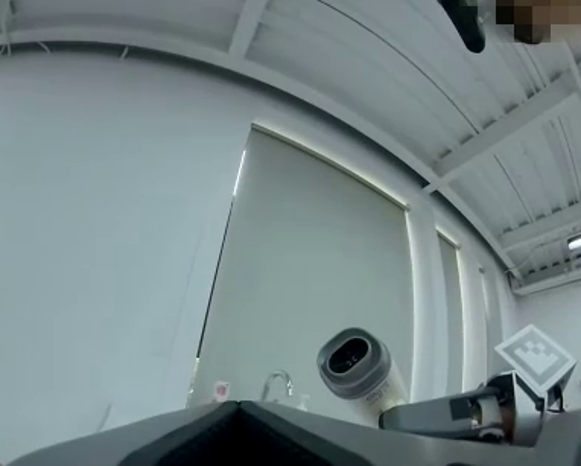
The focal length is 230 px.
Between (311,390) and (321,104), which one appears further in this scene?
(321,104)

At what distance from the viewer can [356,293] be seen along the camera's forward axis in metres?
1.399

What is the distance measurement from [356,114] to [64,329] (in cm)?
204.5

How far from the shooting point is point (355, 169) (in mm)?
1881

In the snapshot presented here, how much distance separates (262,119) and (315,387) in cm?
164.0

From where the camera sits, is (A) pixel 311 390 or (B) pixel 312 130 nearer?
(A) pixel 311 390

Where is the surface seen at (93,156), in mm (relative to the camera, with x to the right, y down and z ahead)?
(-854, -410, 820)

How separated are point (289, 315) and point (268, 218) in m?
0.542

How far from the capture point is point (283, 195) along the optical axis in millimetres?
1429

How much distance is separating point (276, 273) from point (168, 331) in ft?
2.038

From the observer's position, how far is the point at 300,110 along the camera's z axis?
1708 mm

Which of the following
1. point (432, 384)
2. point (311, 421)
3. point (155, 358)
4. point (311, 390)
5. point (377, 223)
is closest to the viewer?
point (311, 421)

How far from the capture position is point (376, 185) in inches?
78.20

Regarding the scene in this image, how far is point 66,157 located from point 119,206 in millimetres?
406

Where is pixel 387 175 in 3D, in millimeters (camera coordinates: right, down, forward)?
(800, -486, 1961)

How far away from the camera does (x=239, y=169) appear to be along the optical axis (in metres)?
1.163

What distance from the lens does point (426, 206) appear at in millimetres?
2131

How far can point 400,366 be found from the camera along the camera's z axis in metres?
1.368

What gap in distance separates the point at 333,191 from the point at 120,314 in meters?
1.510

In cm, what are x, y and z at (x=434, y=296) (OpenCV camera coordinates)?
(110.7, 41.9, 163.8)

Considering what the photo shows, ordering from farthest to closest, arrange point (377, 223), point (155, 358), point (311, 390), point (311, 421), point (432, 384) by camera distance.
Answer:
point (377, 223), point (432, 384), point (311, 390), point (155, 358), point (311, 421)

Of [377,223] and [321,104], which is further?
[377,223]

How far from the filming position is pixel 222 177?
3.561 feet
